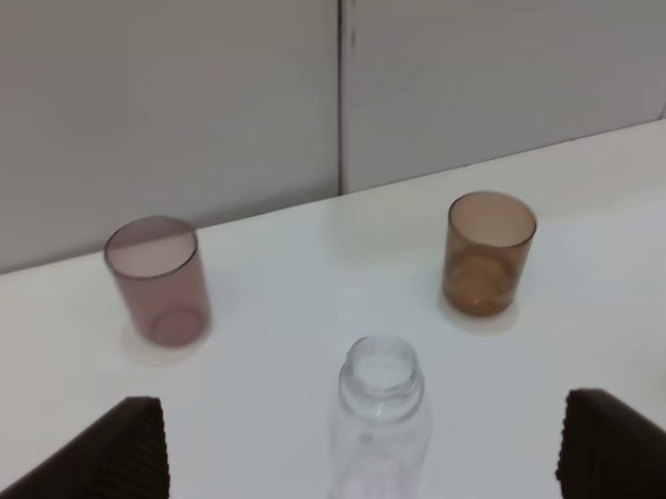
[request] So how far away from us is the mauve-brown cup seen at (157,280) in this picture?
[reply] about 47.0 centimetres
[request] Point to a bottle, then give the depth in centimeters.
[reply] (380,418), 47.3 centimetres
